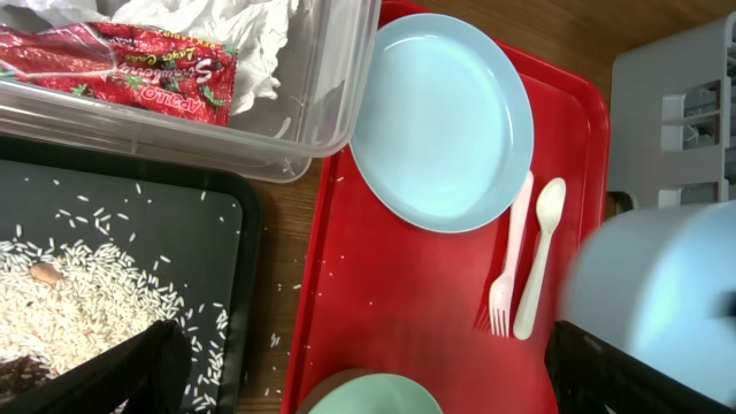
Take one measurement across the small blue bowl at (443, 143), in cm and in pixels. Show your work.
Real size ≈ 18.3 cm
Edges: (422, 228), (471, 27)
Apparent size = √((471 − 422)² + (228 − 27)²) = 207 px
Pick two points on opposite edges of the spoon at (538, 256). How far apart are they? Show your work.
Real size ≈ 15.7 cm
Edges: (521, 339), (555, 178)
Apparent size = √((555 − 521)² + (339 − 178)²) = 165 px
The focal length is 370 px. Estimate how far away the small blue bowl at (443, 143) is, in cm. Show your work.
Distance from the camera = focal length × real size / apparent size = 370 × 18.3 / 207 = 32.7 cm
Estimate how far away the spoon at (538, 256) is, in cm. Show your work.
Distance from the camera = focal length × real size / apparent size = 370 × 15.7 / 165 = 35.2 cm
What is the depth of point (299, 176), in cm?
27.8
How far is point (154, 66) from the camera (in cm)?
21.7
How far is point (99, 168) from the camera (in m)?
0.233
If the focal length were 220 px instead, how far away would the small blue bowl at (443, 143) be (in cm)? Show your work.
Distance from the camera = focal length × real size / apparent size = 220 × 18.3 / 207 = 19.4 cm
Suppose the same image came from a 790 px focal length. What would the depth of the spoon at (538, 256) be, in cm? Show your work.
Distance from the camera = focal length × real size / apparent size = 790 × 15.7 / 165 = 75.2 cm
